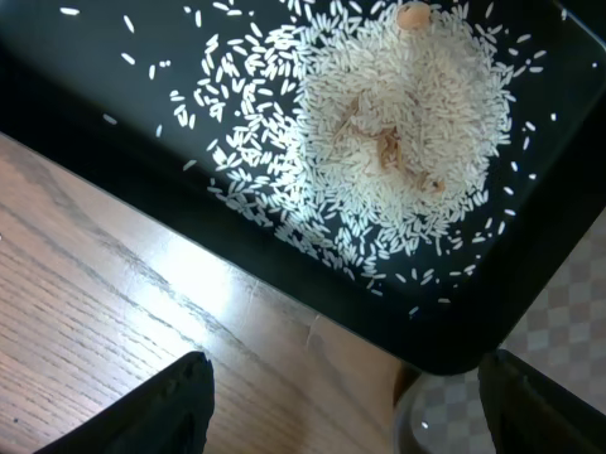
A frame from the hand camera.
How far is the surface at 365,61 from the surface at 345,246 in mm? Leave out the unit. 89
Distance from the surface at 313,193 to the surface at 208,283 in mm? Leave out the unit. 71
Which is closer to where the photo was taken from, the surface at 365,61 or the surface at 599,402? surface at 365,61
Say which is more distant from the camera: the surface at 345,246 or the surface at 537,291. surface at 345,246
